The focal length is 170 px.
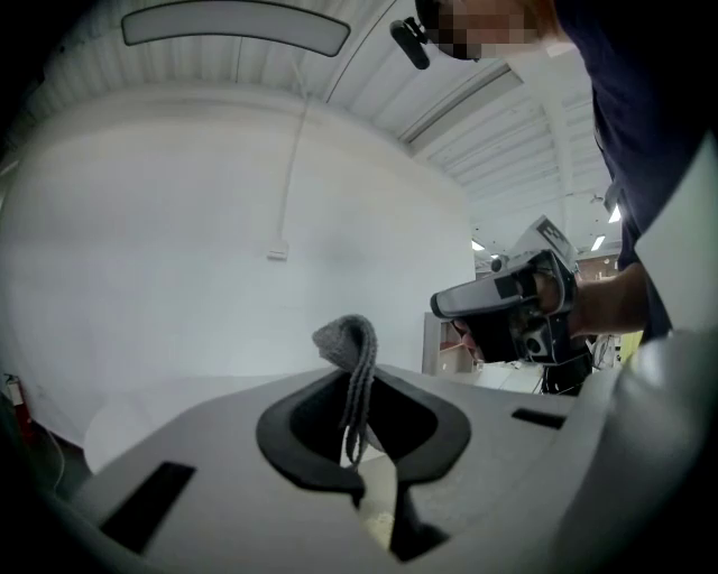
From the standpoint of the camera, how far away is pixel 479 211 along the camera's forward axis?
7.622 ft

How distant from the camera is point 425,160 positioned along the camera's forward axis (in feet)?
4.69

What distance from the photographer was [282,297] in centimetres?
72.3

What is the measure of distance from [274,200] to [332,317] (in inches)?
25.71

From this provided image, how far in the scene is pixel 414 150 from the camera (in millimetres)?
1285

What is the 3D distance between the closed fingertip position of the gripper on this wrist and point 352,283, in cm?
80.0

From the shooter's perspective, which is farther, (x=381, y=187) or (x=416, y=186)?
(x=416, y=186)

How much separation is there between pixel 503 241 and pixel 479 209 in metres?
1.93

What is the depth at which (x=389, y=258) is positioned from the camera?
3.444 ft

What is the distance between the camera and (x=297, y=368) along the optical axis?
72.7 centimetres

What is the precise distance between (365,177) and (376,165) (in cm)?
19.1

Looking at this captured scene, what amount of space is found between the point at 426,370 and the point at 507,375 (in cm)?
90.9

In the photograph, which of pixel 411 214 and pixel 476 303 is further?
pixel 411 214

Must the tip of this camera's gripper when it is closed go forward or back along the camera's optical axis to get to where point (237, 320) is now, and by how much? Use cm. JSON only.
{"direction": "forward", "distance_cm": 50.8}

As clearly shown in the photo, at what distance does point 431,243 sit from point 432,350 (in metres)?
0.83

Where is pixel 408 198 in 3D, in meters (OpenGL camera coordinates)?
(0.390, 0.678, -1.204)

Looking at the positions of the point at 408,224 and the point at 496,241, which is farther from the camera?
the point at 496,241

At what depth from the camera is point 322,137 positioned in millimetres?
869

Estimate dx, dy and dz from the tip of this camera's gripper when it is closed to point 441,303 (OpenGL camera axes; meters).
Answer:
(0.068, 0.037, -0.036)

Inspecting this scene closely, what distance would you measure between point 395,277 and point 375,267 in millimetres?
164

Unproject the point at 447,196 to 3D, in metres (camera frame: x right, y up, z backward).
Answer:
(0.923, 0.935, -1.535)

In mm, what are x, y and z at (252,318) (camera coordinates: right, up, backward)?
(-453, -142, -652)

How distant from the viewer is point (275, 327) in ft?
2.29

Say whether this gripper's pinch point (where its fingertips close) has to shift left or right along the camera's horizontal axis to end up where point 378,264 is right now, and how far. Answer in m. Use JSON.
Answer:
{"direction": "right", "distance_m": 0.111}

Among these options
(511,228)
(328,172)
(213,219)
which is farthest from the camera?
(511,228)

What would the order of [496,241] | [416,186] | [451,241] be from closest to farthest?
[416,186]
[451,241]
[496,241]

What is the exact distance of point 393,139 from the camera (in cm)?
121.4
